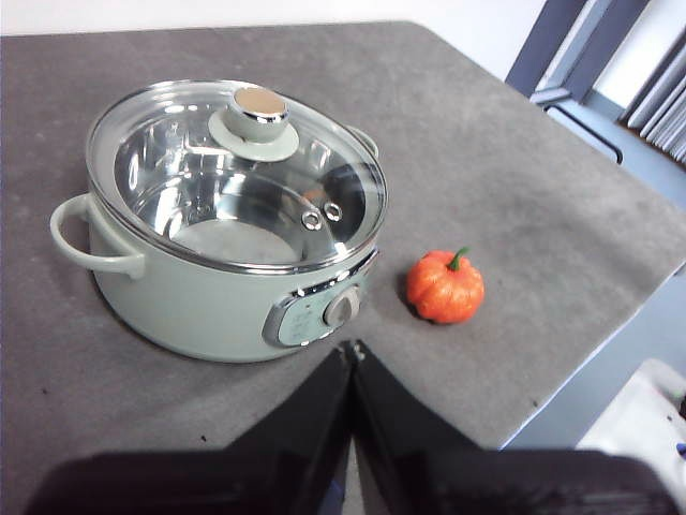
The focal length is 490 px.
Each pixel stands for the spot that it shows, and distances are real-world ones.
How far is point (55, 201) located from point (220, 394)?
10.79 inches

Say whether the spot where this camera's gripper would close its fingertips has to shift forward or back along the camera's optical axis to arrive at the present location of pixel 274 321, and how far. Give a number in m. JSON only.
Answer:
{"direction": "forward", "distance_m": 0.232}

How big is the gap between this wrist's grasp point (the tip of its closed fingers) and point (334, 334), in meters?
0.353

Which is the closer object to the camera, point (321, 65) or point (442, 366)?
point (442, 366)

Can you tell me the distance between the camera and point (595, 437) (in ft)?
1.539

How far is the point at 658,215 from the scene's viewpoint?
0.835 meters

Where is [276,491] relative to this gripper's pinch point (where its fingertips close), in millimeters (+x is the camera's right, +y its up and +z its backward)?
(-8, 1, 79)

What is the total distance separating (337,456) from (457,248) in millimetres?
540

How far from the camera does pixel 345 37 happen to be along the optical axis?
39.42 inches

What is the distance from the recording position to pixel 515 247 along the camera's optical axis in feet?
2.165

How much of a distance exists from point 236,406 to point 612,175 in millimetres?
799

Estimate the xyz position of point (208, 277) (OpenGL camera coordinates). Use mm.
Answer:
(-97, -13, -331)

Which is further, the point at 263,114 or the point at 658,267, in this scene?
the point at 658,267

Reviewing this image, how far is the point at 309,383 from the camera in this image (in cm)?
10.4

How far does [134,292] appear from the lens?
0.366 m

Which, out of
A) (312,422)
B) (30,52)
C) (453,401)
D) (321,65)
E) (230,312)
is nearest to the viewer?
(312,422)

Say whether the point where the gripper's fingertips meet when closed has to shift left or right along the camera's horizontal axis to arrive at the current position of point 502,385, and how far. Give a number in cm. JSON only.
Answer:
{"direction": "right", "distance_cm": 15.3}

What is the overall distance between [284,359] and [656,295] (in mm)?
565

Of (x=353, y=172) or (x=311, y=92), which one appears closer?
(x=353, y=172)

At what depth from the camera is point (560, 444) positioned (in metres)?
0.472

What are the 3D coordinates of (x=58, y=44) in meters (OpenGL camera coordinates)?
(-0.416, 0.305, -0.694)

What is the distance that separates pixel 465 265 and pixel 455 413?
0.523 feet

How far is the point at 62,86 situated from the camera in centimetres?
63.1

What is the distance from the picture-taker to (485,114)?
36.44 inches

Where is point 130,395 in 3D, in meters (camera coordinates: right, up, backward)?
(-0.176, -0.109, -0.389)

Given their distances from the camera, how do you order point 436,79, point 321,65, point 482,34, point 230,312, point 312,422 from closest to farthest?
1. point 312,422
2. point 230,312
3. point 321,65
4. point 436,79
5. point 482,34

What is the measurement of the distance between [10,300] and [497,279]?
1.671 feet
